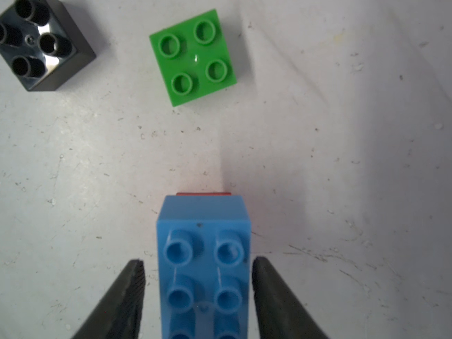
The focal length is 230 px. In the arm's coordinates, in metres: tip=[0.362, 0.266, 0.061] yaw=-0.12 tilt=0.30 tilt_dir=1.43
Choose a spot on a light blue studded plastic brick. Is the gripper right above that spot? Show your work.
Light blue studded plastic brick: at (203, 220)
Spot straight below the gripper: (196, 272)
Error right in the picture ≈ 0.002 m
Error up in the picture ≈ 0.025 m
Picture right, in the arm's axes = (cos(yaw), sin(yaw)) = (cos(-0.12), sin(-0.12)) = (0.993, -0.120)
Picture up, in the arm's axes = (-sin(yaw), cos(yaw)) = (0.120, 0.993)
Move = error right × picture right + error up × picture up = 0.002 × (0.993, -0.120) + 0.025 × (0.120, 0.993) = (0.005, 0.025) m
Goal = tip + move = (0.362, 0.266) + (0.005, 0.025) = (0.367, 0.291) m
Length of the move = √(0.005² + 0.025²) = 0.025 m
Lined up (within 0.02 m)? 0.025 ≥ 0.02, so no
